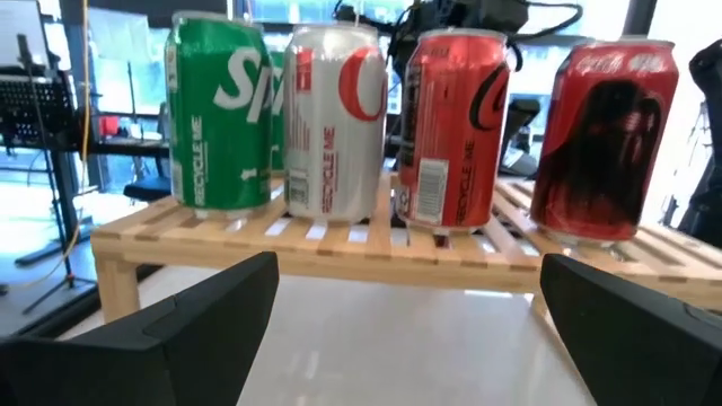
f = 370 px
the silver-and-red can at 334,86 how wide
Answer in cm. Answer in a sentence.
To grasp the silver-and-red can at 334,86, the gripper must open about 6.3 centimeters.
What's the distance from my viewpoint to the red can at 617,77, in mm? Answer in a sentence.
The camera sees the red can at 617,77 at a depth of 203 millimeters.
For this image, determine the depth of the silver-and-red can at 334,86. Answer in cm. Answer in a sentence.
From where the picture was taken, the silver-and-red can at 334,86 is about 21.3 centimeters away.
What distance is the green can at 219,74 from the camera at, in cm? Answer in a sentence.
The green can at 219,74 is at a depth of 21.3 centimeters.
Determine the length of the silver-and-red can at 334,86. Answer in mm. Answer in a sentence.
The longest visible dimension of the silver-and-red can at 334,86 is 118 millimeters.
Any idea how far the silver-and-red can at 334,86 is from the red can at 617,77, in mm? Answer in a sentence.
The estimated distance from the red can at 617,77 to the silver-and-red can at 334,86 is 160 millimeters.
